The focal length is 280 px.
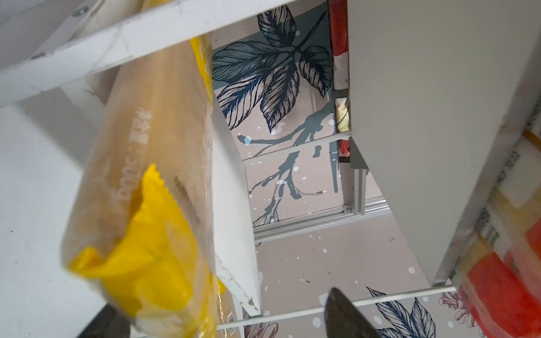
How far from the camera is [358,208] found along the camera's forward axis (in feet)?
3.094

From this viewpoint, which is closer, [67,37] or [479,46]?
[67,37]

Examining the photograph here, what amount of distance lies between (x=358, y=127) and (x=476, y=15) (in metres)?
0.241

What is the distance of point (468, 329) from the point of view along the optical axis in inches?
30.70

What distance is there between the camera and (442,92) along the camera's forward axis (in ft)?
0.598

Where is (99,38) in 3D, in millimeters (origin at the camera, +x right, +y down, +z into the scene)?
(-55, -39, 79)

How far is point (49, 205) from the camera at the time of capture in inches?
9.35

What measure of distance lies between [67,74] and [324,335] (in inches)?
35.01

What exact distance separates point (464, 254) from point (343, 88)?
260mm

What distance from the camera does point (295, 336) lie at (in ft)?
2.741

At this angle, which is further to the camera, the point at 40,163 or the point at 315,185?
the point at 315,185

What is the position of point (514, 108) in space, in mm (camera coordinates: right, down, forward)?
(107, -26, 140)

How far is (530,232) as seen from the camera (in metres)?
0.164

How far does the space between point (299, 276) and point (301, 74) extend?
0.597 m

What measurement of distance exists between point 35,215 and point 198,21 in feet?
0.811

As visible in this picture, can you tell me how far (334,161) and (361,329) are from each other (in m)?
0.761

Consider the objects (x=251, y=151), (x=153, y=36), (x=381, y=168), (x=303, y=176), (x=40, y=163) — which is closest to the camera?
(x=153, y=36)

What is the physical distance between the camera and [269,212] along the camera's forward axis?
959 mm

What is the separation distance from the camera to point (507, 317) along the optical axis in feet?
0.708

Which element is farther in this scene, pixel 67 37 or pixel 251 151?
pixel 251 151

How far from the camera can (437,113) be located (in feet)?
0.635

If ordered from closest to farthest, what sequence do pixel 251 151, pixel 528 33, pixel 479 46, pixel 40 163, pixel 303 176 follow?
pixel 528 33, pixel 479 46, pixel 40 163, pixel 251 151, pixel 303 176

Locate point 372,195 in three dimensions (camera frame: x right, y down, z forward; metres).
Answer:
(0.316, 0.075, 0.963)
